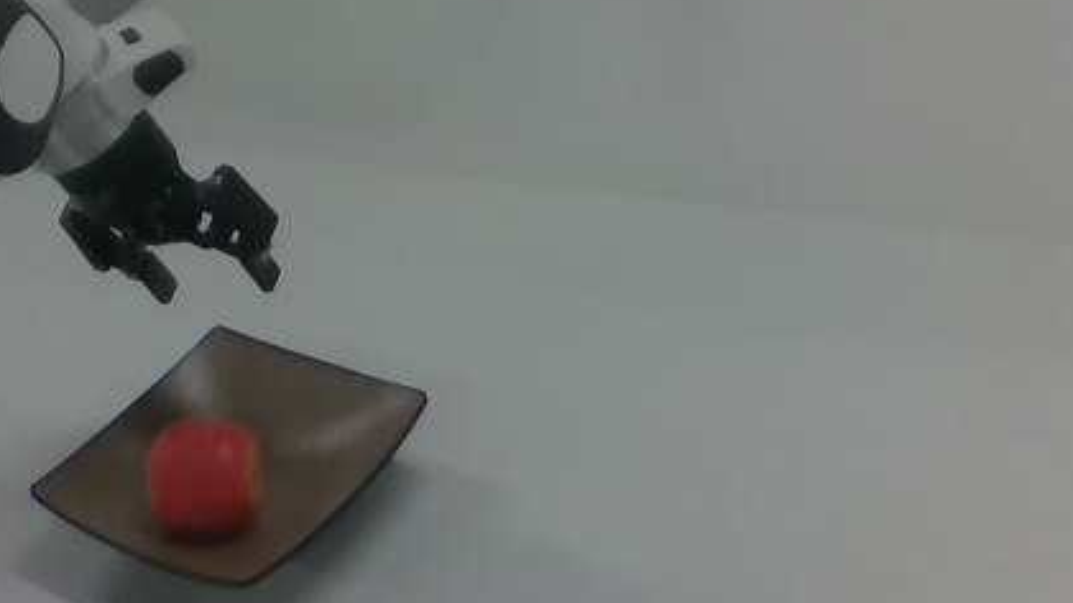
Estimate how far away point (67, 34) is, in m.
0.94
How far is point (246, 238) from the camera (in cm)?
102.8
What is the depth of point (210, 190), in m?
1.00
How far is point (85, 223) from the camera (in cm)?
107.5
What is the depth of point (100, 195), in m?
0.99
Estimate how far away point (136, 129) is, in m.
0.99
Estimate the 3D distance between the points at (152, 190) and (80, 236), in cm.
10.4
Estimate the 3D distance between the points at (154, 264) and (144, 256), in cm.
1.1
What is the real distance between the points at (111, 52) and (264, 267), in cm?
18.7
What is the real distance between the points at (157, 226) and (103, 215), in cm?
4.1
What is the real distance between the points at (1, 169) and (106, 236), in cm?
25.4
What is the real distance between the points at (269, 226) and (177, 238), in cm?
6.6
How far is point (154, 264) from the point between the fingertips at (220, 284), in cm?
5.1
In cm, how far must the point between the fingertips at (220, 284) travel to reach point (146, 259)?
5.6
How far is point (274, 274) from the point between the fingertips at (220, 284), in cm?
5.7
